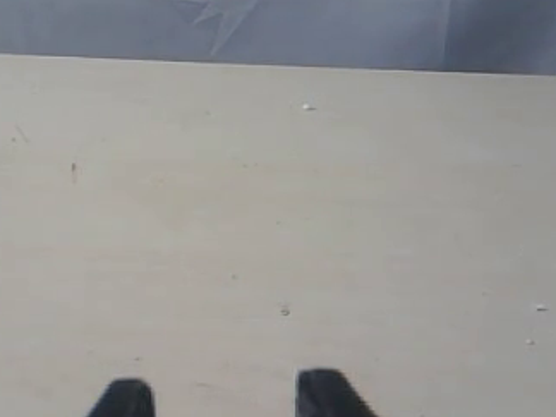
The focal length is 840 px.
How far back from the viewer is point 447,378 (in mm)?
391

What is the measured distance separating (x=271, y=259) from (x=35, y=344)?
0.444ft

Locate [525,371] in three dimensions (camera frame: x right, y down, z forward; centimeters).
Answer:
(11.3, 7.5, 40.0)

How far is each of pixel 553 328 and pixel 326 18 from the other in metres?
0.46

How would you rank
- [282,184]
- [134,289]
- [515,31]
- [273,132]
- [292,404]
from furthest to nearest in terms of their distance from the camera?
[515,31], [273,132], [282,184], [134,289], [292,404]

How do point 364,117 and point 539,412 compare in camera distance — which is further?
point 364,117

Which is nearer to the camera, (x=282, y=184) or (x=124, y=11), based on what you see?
(x=282, y=184)

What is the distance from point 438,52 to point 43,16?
382 millimetres

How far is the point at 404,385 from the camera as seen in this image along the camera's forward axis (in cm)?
38.4

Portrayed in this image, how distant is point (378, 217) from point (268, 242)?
0.07m

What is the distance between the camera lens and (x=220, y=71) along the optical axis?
66.7 centimetres

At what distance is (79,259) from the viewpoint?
1.451ft

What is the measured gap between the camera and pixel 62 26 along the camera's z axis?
0.82 metres

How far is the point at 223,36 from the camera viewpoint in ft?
2.69

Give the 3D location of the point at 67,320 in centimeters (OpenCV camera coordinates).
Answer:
(-10.1, 5.4, 40.1)

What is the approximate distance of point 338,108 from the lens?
0.62 m

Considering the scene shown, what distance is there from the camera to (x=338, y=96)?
0.64 metres

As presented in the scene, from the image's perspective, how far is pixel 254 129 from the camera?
585 mm

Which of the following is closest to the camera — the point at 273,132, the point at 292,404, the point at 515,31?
the point at 292,404

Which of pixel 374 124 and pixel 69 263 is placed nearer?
pixel 69 263

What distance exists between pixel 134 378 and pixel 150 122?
243mm

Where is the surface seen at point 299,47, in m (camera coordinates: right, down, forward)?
(0.020, -0.156, 0.822)

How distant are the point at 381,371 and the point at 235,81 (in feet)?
1.05
